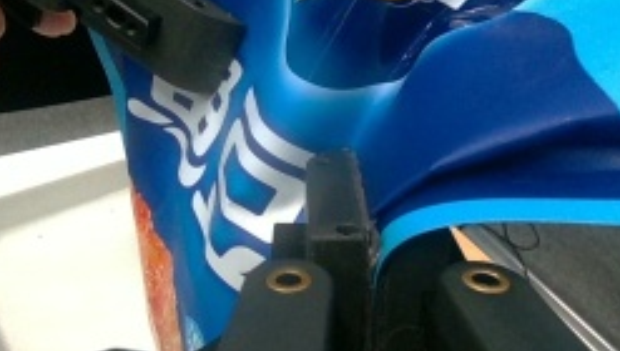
<question>In the actual world, the spot at (432, 119) is how far from the spot at (277, 284)? No need to be exact. Write numbers in words.</question>
<answer>four centimetres</answer>
<question>Would you say the spot at (189, 332) is behind the spot at (277, 284), depth-wise, from the camera's view? (Y/N)</question>
<answer>Y</answer>
<question>The spot at (53, 186) or the spot at (432, 119): which one is nearer the camera?</question>
<answer>the spot at (432, 119)</answer>
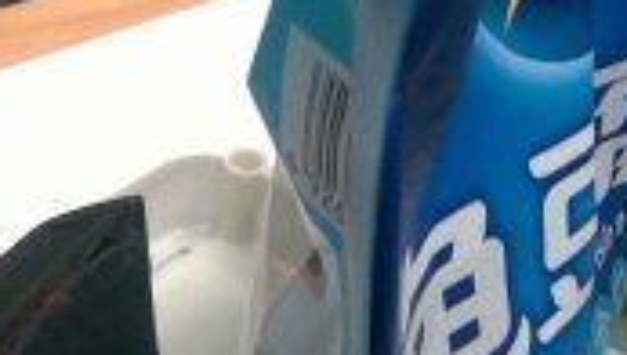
<question>In the actual world, the pouch near (491, 237) is how far from the spot at (538, 59)? No need to be exact. Write numbers in words.</question>
<answer>three centimetres</answer>
<question>Would you say the spot at (621, 27) is behind the spot at (9, 226), depth-wise, from the camera's view? (Y/N)</question>
<answer>N</answer>
<question>The spot at (30, 211) or the spot at (534, 338): which one is nearer the camera?</question>
<answer>the spot at (534, 338)</answer>
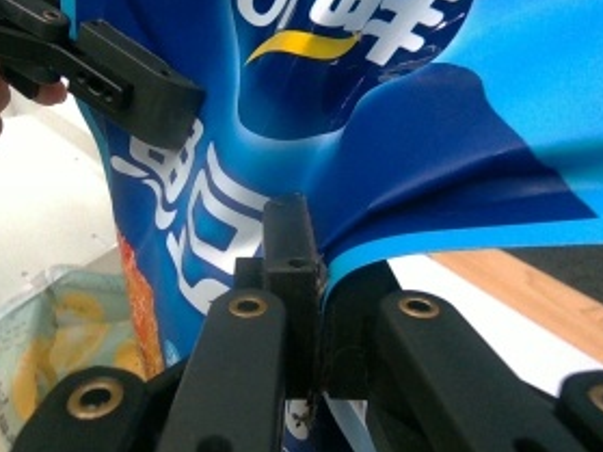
<question>In the actual world, the spot at (100, 11) is how far from the spot at (424, 232)? No need to be exact. Write numbers in words.</question>
<answer>eleven centimetres</answer>
<question>Would you say the spot at (126, 33) is behind the spot at (109, 312), depth-wise, from the camera's view? (Y/N)</question>
<answer>N</answer>
<question>The spot at (349, 9) or the spot at (46, 187): which one is nearer the camera?</question>
<answer>the spot at (349, 9)</answer>
